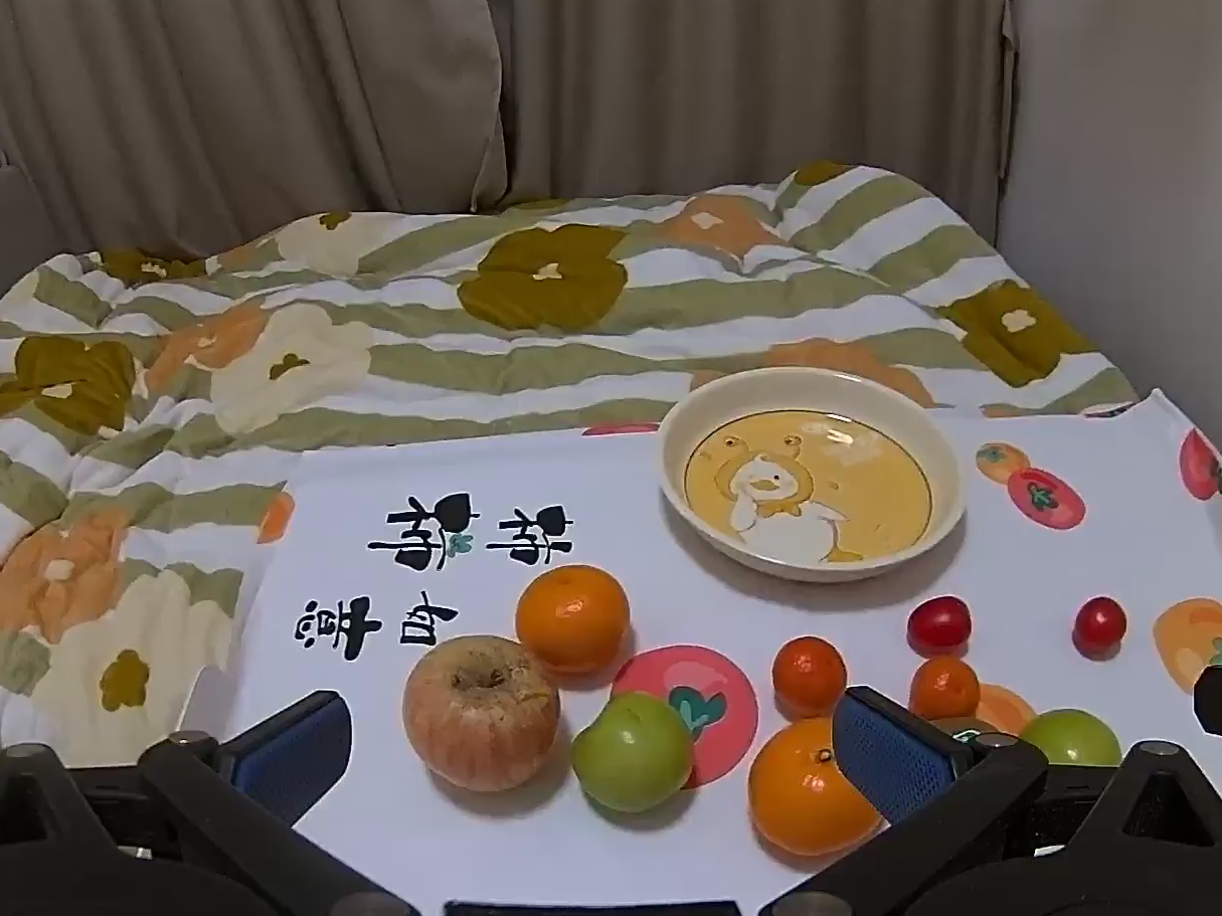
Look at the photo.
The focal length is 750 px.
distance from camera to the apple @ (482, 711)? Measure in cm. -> Roughly 30.4 cm.
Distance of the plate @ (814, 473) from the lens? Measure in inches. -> Roughly 18.8 in.
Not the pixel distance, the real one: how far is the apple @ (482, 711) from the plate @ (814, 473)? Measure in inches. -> Roughly 11.1 in.
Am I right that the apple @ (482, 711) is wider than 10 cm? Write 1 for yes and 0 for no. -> 0
